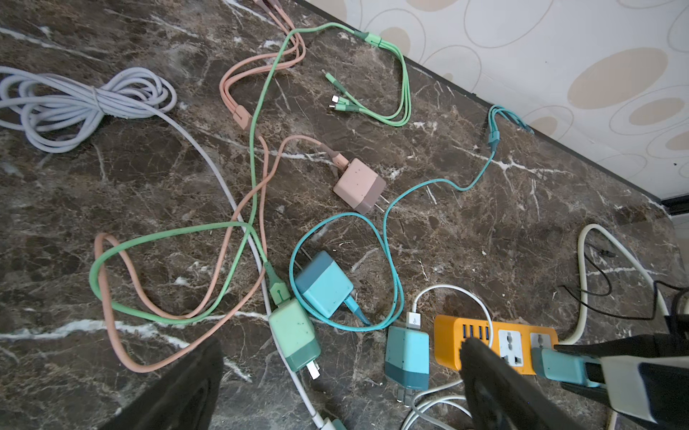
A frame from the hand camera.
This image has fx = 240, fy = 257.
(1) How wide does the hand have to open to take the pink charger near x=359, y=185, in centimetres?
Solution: 4.5
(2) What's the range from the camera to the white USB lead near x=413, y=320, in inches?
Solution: 9.6
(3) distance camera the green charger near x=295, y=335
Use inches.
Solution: 7.5
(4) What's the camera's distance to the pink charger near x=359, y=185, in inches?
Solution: 10.2
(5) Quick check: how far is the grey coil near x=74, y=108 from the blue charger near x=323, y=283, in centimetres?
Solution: 25.4
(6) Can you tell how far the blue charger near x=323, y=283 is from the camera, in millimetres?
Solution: 222
